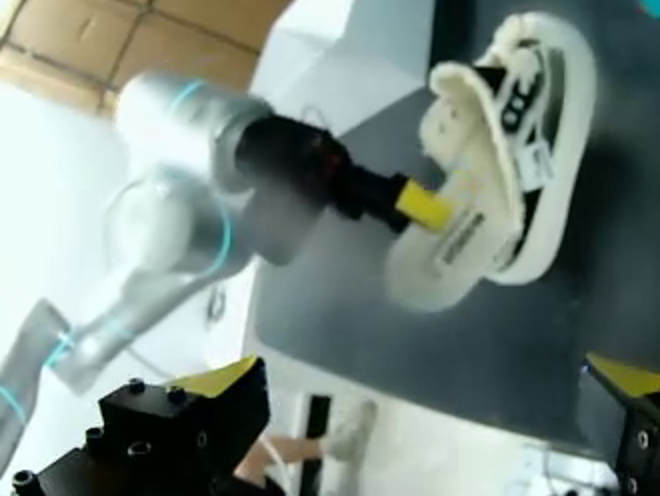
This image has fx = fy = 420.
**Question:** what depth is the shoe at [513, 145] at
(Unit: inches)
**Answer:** 11.2 inches

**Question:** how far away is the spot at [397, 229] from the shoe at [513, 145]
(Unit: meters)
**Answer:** 0.110 meters

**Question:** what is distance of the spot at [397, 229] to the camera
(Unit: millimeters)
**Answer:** 326 millimeters

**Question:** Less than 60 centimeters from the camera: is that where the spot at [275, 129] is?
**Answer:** Yes

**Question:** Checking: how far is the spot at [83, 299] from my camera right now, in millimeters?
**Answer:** 1380 millimeters

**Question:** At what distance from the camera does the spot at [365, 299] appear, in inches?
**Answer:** 21.1 inches

